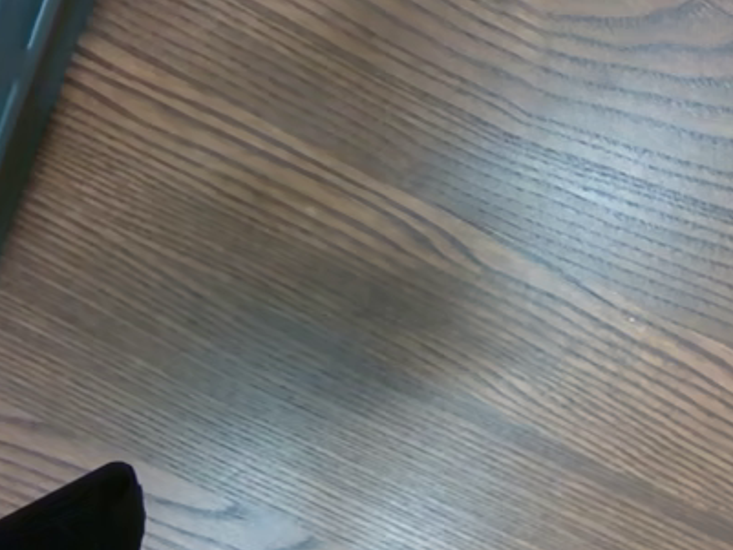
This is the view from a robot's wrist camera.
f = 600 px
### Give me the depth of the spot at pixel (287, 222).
Looks like 25.6 cm.

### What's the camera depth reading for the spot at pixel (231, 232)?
The depth is 25.9 cm.

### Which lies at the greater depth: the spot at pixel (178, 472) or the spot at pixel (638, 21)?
It would be the spot at pixel (178, 472).

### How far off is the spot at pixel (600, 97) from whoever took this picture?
Approximately 23.4 cm.

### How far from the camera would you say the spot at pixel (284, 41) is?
I'd say 24.4 cm.

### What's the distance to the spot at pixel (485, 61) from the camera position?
That's 23.7 cm.

